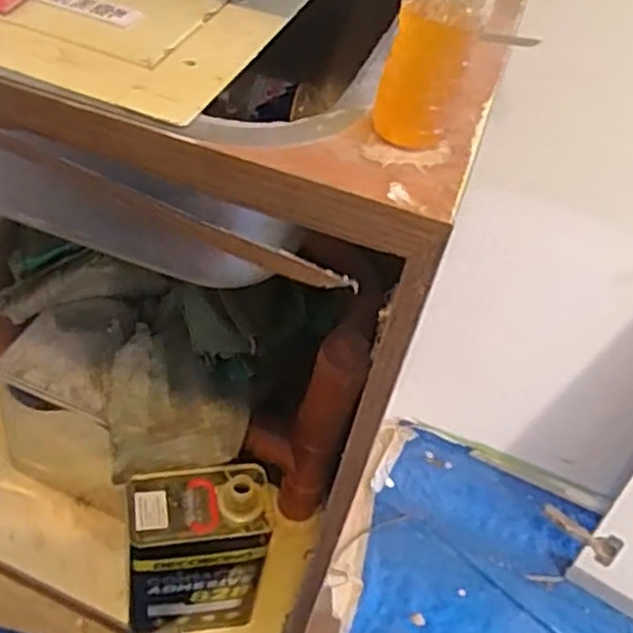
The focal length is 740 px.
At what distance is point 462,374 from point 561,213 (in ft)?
1.088

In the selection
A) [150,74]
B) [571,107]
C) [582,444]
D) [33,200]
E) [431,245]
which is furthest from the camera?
[582,444]

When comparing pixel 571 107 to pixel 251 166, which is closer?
pixel 251 166

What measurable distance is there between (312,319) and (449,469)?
579 mm

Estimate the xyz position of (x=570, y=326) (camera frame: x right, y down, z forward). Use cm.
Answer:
(36.6, 0.7, 112.8)

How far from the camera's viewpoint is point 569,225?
1037 mm

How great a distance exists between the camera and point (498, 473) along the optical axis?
1.398m

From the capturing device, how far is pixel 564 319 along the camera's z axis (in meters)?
1.118

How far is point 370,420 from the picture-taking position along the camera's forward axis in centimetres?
57.3

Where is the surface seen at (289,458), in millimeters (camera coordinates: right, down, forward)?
(-41, 185, 1020)

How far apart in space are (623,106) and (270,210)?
685 millimetres

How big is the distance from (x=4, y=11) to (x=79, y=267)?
48.9 cm

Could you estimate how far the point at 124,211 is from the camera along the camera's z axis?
0.527m

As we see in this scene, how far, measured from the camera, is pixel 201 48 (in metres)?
0.527

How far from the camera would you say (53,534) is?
1.059 metres

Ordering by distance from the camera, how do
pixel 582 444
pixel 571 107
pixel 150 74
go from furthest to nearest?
1. pixel 582 444
2. pixel 571 107
3. pixel 150 74

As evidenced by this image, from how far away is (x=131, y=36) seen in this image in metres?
0.526

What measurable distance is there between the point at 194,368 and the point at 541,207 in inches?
20.63

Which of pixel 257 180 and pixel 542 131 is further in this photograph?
pixel 542 131

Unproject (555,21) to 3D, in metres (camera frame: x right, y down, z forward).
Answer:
(0.302, -0.380, 0.939)

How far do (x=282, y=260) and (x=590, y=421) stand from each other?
90.6cm

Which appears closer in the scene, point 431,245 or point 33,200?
point 431,245

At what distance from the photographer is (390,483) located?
1.342 metres
